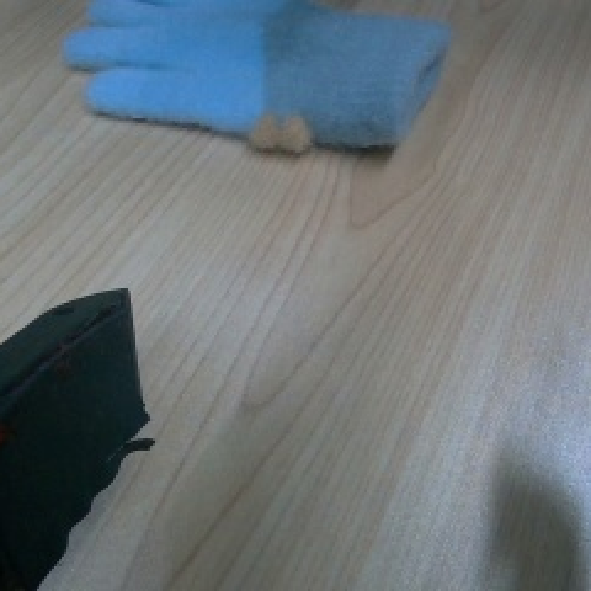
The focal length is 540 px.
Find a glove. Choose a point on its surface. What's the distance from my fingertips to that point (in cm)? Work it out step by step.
Where the fingertips would meet: at (387, 331), depth ≈ 11.4 cm
Glove: at (286, 72), depth ≈ 16.5 cm
Forward = object depth - fingertip depth = 16.5 - 11.4 = 5.1 cm
Right of the fingertips ≈ -2.7 cm
Down from the fingertips ≈ -7.6 cm
Straight-line distance = sqrt(forward^2 + right^2 + down^2) = sqrt(5.1^2 + (-2.7)^2 + (-7.6)^2) = 9.5 cm
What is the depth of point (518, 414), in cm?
11.9
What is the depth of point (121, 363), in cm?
7.9
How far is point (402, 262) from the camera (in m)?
0.142
